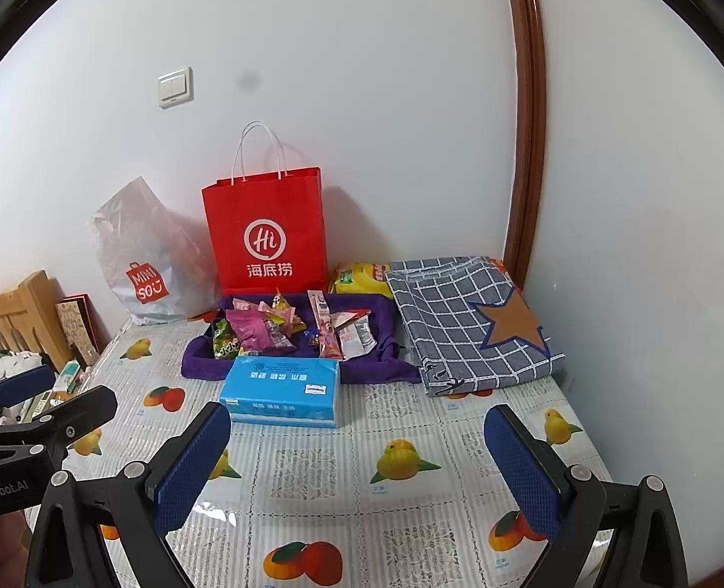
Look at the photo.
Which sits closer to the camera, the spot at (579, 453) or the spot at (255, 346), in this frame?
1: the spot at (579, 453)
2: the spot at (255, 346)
1

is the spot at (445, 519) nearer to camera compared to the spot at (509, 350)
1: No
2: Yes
2

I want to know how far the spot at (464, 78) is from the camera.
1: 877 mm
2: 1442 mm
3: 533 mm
3

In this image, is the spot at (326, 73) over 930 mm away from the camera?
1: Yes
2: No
2

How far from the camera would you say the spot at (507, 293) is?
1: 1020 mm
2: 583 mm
2

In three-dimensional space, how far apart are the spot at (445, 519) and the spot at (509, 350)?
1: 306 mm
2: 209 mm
1

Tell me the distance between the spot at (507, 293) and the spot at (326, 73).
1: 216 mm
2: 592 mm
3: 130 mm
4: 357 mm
2

